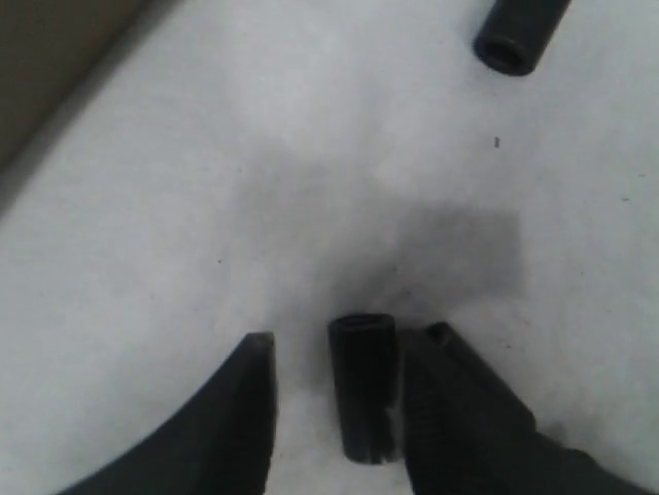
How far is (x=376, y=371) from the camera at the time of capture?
131 millimetres

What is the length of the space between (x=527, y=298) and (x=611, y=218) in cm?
3.8

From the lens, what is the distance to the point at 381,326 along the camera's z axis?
133mm

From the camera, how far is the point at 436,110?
15.3 centimetres

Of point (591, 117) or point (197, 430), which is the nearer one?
point (197, 430)

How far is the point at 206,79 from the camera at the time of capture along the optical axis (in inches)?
5.55

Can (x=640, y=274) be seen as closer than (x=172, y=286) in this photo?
No

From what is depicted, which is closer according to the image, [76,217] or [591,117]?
[76,217]

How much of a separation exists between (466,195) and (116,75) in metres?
0.105

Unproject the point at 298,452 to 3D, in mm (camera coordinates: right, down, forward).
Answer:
(-9, 64, 144)

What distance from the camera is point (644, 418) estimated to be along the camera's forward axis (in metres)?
0.164

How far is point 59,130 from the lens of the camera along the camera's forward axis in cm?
13.4

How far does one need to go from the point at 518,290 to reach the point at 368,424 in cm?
6.3

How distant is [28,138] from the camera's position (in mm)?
133

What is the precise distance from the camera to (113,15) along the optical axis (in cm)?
13.5

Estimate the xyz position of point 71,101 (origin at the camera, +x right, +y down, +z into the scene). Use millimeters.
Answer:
(-68, -33, 135)

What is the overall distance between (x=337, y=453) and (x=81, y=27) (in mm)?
133

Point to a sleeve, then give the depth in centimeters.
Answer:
(362, 390), 13.1 centimeters

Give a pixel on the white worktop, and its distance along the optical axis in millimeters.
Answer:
(310, 155), 146 millimeters
